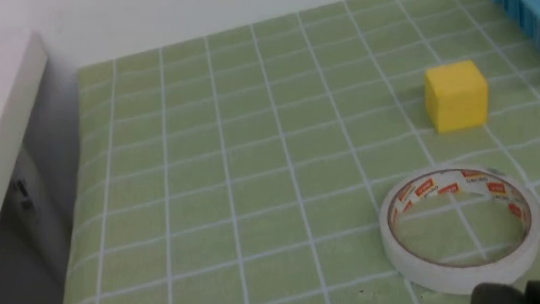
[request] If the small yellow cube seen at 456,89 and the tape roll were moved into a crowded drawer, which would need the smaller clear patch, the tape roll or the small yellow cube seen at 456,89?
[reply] The small yellow cube
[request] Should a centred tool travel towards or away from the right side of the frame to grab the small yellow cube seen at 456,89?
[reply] Towards
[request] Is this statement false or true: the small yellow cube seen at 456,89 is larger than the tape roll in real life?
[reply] False
